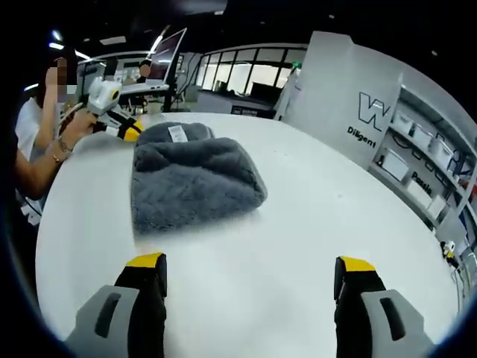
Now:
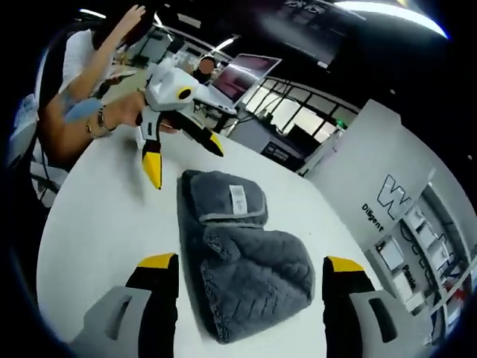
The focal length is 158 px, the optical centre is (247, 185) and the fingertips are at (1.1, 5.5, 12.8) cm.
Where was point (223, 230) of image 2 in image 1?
[148, 145]
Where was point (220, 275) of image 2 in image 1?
[147, 178]
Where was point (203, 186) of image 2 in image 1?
[145, 134]
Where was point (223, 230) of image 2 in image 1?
[150, 146]
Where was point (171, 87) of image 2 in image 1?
[106, 95]
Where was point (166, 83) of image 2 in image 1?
[102, 94]
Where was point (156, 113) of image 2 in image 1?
[106, 115]
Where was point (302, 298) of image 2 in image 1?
[246, 190]
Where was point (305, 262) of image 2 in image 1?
[236, 151]
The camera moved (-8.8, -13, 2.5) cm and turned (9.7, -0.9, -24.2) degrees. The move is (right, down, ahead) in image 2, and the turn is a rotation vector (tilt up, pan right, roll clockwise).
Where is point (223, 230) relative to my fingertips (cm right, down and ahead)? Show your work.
In image 1: (148, 145)
Lens distortion: too large to triangulate
Estimated depth ≈ 18.0 cm
Right of the camera ≈ -2.8 cm
Down from the camera ≈ 5.3 cm
From the fingertips = (right, down, depth) − fingertips = (-2.8, 5.3, 18.0) − (1.1, 5.5, 12.8) = (-3.9, -0.2, 5.2) cm
Would closing now pinch that exact spot? no
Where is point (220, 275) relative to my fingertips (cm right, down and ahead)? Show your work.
In image 1: (147, 178)
Lens distortion: too large to triangulate
Estimated depth ≈ 15.2 cm
Right of the camera ≈ -2.9 cm
Down from the camera ≈ 9.9 cm
From the fingertips = (right, down, depth) − fingertips = (-2.9, 9.9, 15.2) − (1.1, 5.5, 12.8) = (-4.0, 4.4, 2.4) cm
Would closing now pinch that exact spot? no
